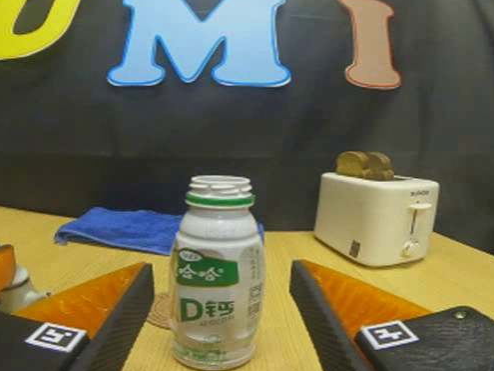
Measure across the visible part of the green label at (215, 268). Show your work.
Real span ≈ 3.5 cm
Edges: (175, 268), (238, 268)
Span in pixels = 238 - 175 = 63 px
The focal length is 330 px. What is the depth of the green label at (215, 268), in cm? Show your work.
Depth = focal length * real span / span in pixels = 330 * 3.5 / 63 = 18.3 cm
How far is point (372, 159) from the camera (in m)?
0.418
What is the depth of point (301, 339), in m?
0.225
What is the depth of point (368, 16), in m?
0.561
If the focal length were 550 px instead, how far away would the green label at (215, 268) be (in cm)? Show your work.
Depth = focal length * real span / span in pixels = 550 * 3.5 / 63 = 30.6 cm
